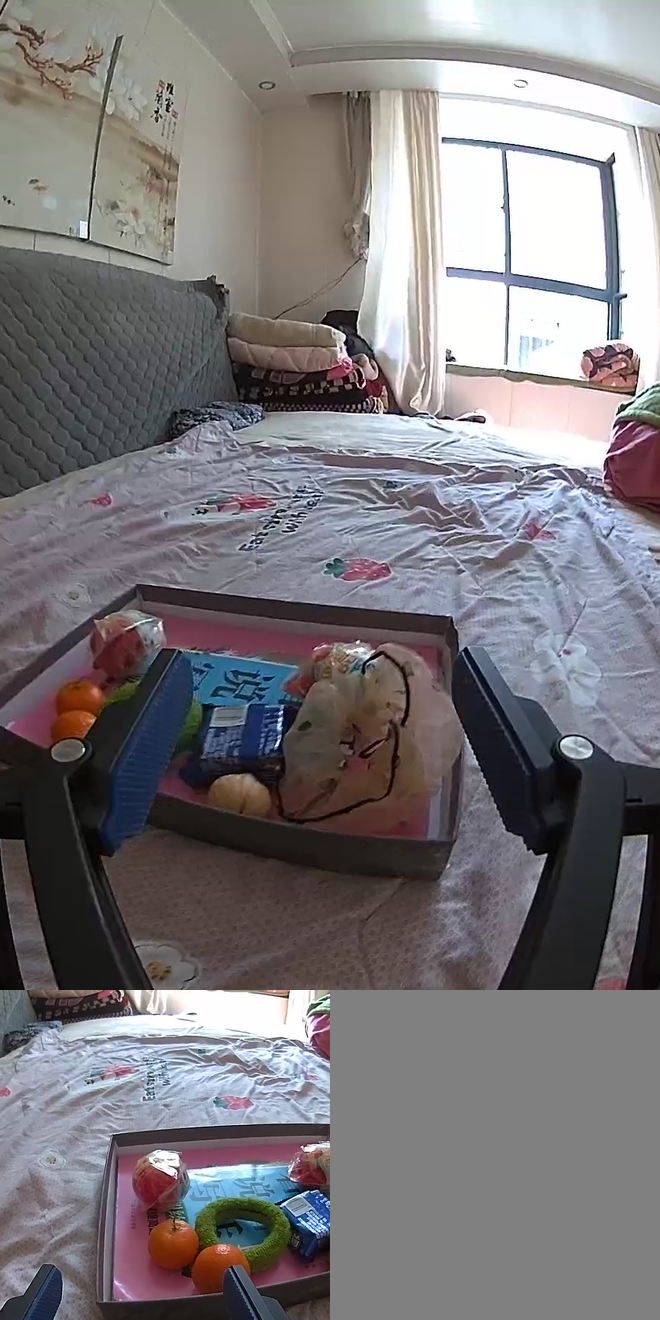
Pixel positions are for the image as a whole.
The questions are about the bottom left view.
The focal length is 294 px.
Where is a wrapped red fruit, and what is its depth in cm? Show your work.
Position in the image: (159, 1180)
Edge pixels: (148, 1153), (172, 1207)
Size in pixels = √((172 - 148)² + (1207 - 1153)²) = 59 px
Actual size ≈ 5.2 cm
Distance from the camera = focal length · actual size / size in pixels = 294 · 5.2 / 59 = 25.9 cm
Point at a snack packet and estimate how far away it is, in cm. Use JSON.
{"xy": [316, 1164], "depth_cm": 25.4}
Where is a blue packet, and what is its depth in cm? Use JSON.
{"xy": [316, 1216], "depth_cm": 21.3}
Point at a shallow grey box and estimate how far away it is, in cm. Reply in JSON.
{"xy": [245, 1131], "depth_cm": 34.8}
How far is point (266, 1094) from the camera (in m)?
0.502
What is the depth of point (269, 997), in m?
2.283
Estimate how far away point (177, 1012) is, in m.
2.420
